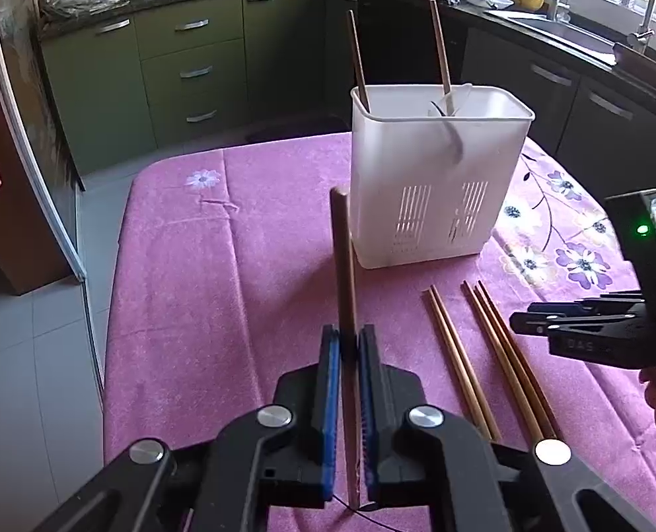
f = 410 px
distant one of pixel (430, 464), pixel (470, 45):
Pixel (470, 45)
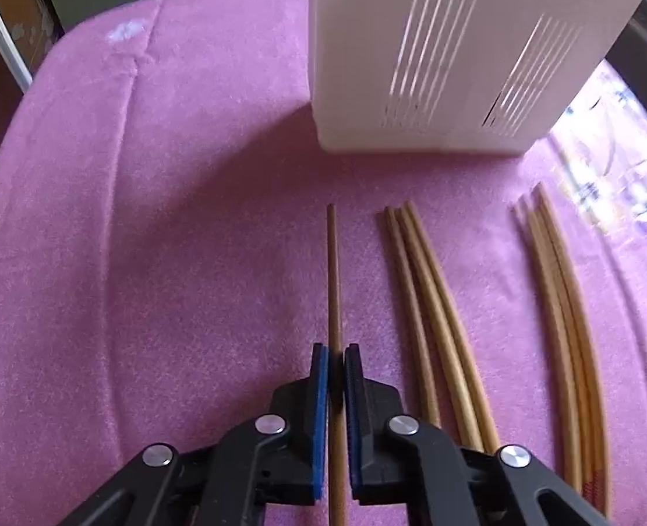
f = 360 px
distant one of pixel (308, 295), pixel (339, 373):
Pixel (308, 295)
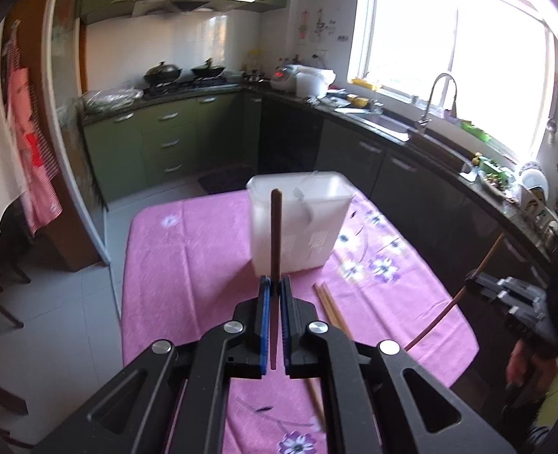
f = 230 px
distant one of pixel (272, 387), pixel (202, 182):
Pixel (202, 182)
